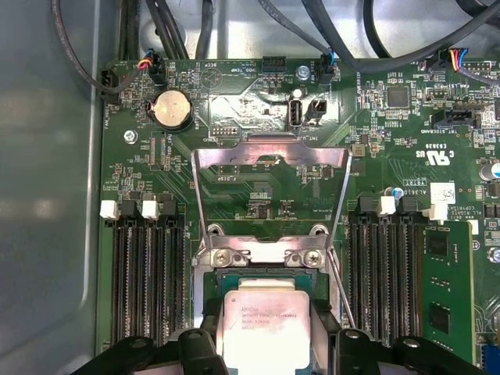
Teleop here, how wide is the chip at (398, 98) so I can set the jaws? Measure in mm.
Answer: 11 millimetres.
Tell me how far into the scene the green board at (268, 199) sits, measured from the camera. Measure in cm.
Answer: 16.6 centimetres.
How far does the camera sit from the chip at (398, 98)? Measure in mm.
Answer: 168 millimetres.
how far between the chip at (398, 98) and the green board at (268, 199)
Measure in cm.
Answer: 9.0 centimetres.
